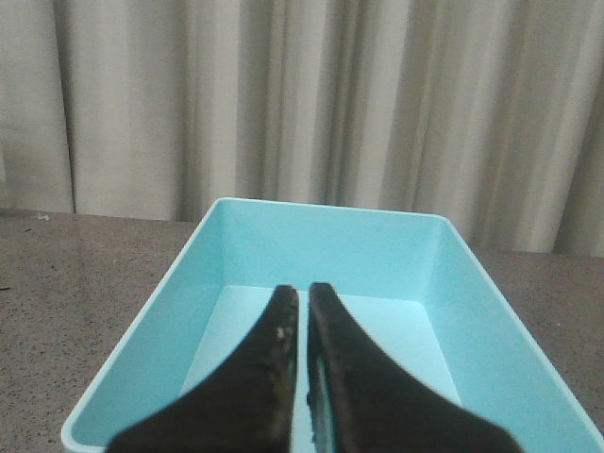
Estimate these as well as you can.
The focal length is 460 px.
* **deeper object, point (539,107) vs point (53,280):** point (539,107)
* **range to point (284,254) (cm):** 49.9
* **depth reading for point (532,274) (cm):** 61.6
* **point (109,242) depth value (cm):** 60.9
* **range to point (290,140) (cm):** 67.6
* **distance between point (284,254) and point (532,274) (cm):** 34.4
